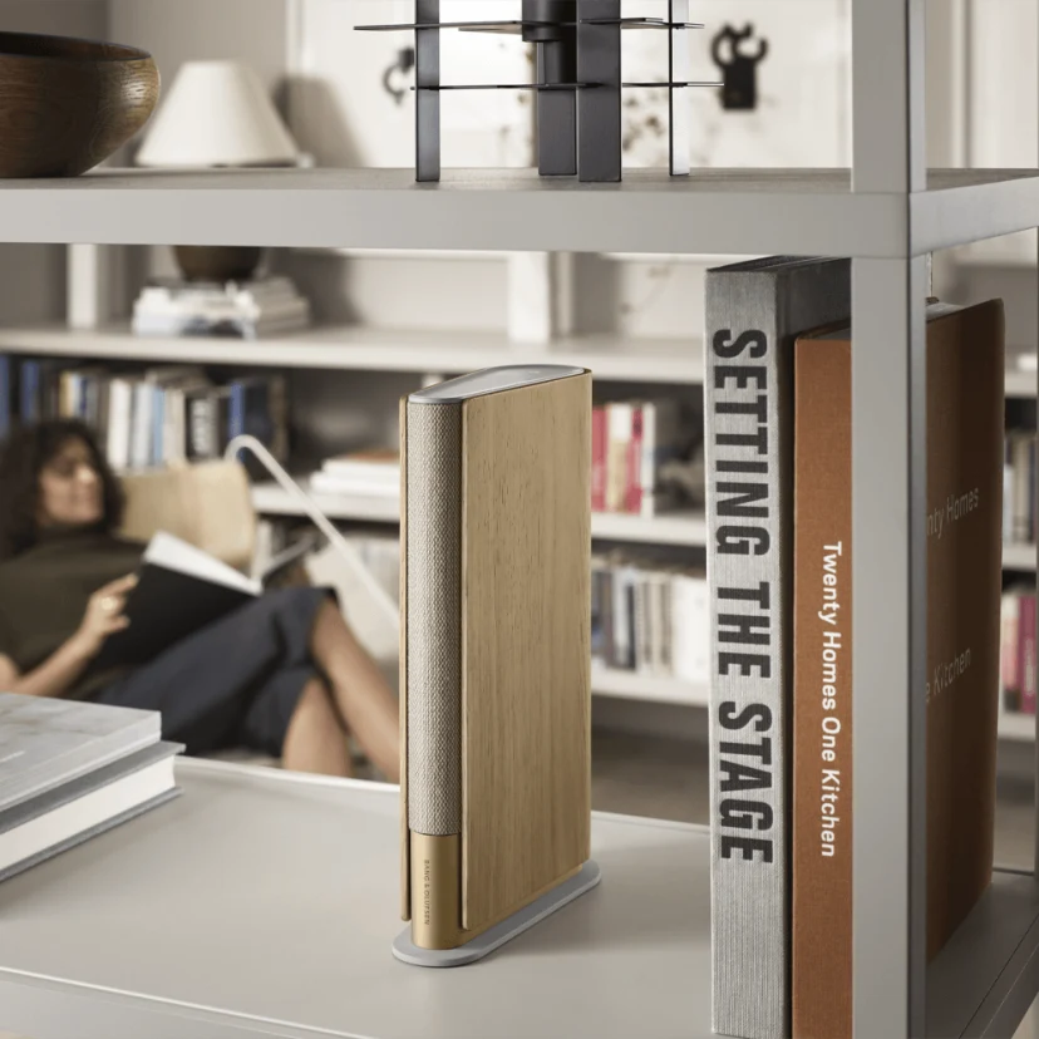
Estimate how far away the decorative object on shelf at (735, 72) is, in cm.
653.1
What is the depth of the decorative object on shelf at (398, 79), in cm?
710.3
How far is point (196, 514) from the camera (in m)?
6.654
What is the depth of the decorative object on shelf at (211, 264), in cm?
691.1
